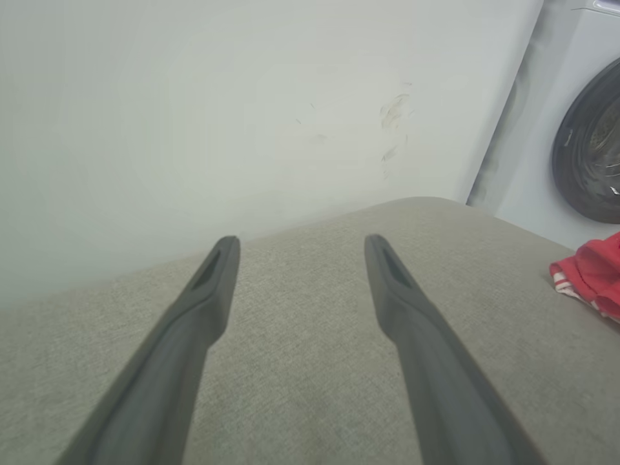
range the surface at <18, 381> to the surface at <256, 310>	147 millimeters
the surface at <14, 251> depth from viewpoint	341 millimeters
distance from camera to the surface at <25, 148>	309 millimeters
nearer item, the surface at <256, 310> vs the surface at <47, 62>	the surface at <256, 310>
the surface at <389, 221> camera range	421 millimeters
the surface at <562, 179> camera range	881 millimeters
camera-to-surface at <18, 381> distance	180 millimeters
